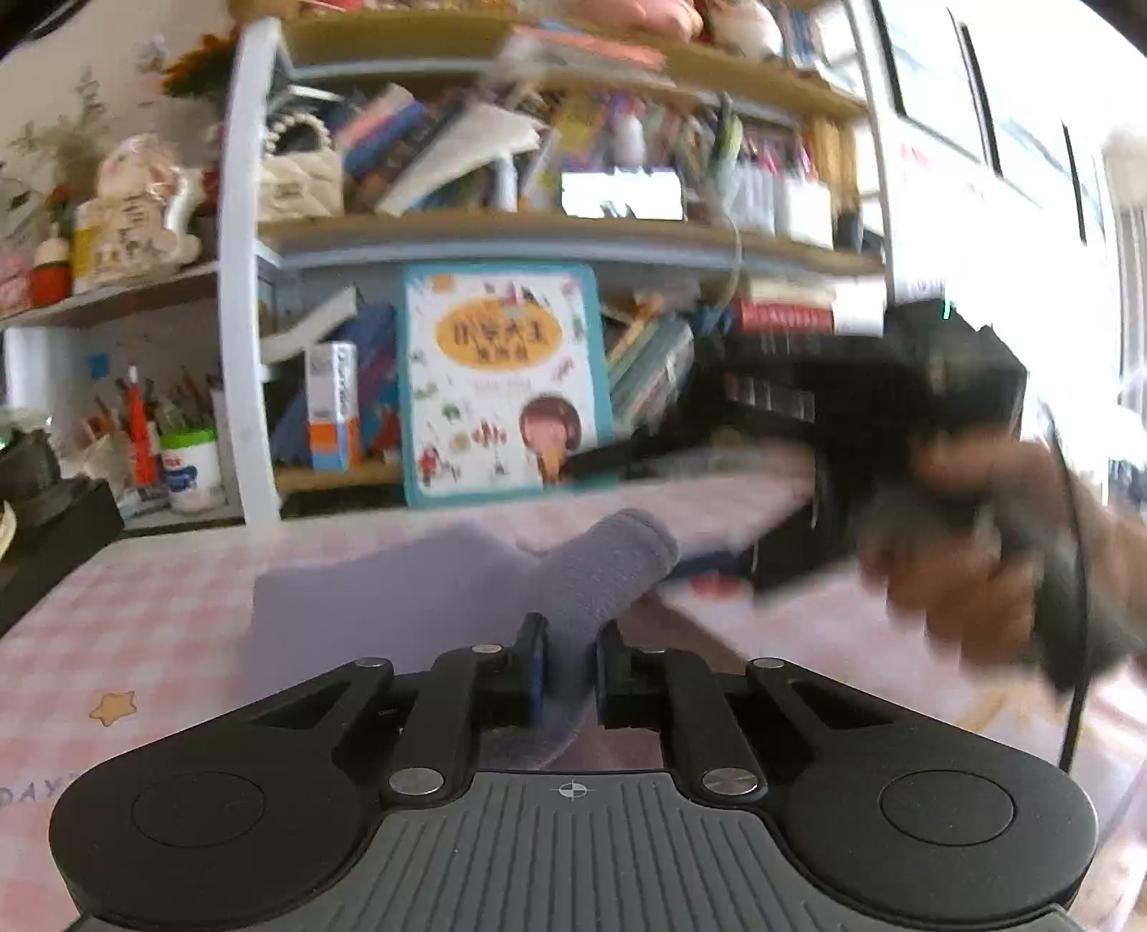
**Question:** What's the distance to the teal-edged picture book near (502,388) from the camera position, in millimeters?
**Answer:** 594 mm

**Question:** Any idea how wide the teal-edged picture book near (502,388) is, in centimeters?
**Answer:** 24.2 cm

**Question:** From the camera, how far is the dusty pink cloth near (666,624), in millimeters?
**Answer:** 321 mm

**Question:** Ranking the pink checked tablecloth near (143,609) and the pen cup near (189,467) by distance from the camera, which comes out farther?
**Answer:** The pen cup

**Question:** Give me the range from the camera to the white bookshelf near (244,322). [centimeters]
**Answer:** 46.5 cm

